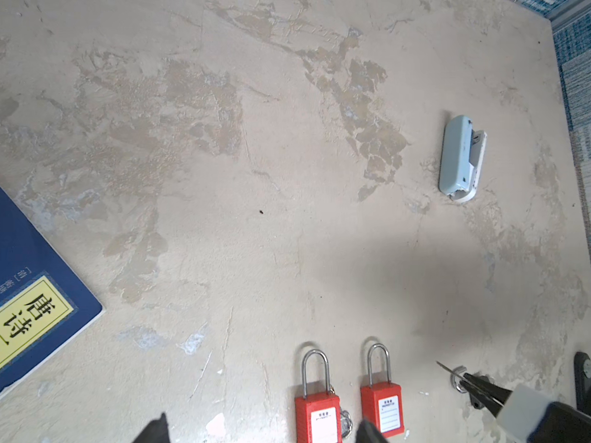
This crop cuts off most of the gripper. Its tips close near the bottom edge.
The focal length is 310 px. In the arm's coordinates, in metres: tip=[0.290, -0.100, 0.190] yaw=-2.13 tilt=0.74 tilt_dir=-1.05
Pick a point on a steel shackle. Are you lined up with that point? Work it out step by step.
Steel shackle: pixel (314, 351)
Where the gripper would land if lowered vertically: (174, 365)
Error right in the picture ~ 0.134 m
Error up in the picture ~ 0.004 m
Picture right, in the arm's axes = (cos(yaw), sin(yaw)) = (cos(-2.13), sin(-2.13)) = (-0.531, -0.848)
Picture up, in the arm's axes = (-sin(yaw), cos(yaw)) = (0.848, -0.531)
Move = error right * picture right + error up * picture up = 0.134 * (-0.531, -0.848) + 0.004 * (0.848, -0.531) = (-0.068, -0.116) m
Goal = tip + move = (0.290, -0.100) + (-0.068, -0.116) = (0.222, -0.216) m
Length of the move = sqrt((-0.068)**2 + (-0.116)**2) = 0.134 m
Lined up (within 0.02 m)? 0.134 >= 0.02, so no
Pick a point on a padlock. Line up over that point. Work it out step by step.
Padlock: pixel (317, 408)
Where the gripper would land if lowered vertically: (174, 365)
Error right in the picture ~ 0.127 m
Error up in the picture ~ -0.042 m
Picture right, in the arm's axes = (cos(yaw), sin(yaw)) = (cos(-2.13), sin(-2.13)) = (-0.531, -0.848)
Picture up, in the arm's axes = (-sin(yaw), cos(yaw)) = (0.848, -0.531)
Move = error right * picture right + error up * picture up = 0.127 * (-0.531, -0.848) + (-0.042) * (0.848, -0.531) = (-0.103, -0.085) m
Goal = tip + move = (0.290, -0.100) + (-0.103, -0.085) = (0.187, -0.185) m
Length of the move = sqrt((-0.103)**2 + (-0.085)**2) = 0.134 m
Lined up to begin with (within 0.02 m)? 0.134 >= 0.02, so no
